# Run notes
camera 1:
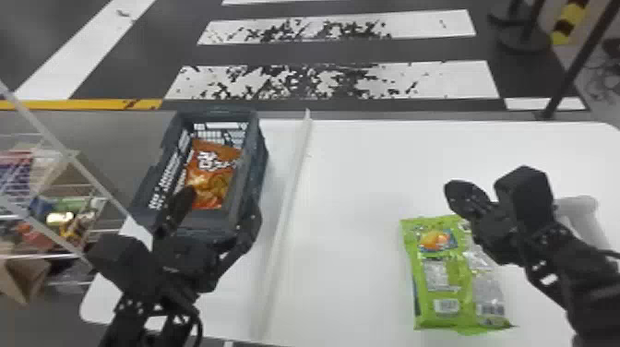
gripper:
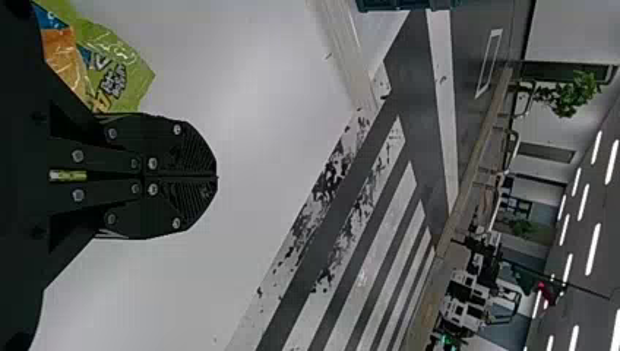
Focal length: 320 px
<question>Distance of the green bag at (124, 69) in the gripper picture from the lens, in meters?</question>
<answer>0.25</answer>
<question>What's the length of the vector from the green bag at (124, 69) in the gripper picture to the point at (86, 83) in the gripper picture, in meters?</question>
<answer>0.03</answer>
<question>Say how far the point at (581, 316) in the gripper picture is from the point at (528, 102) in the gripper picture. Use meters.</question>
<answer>4.71</answer>
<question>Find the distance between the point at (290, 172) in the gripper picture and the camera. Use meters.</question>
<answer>0.50</answer>
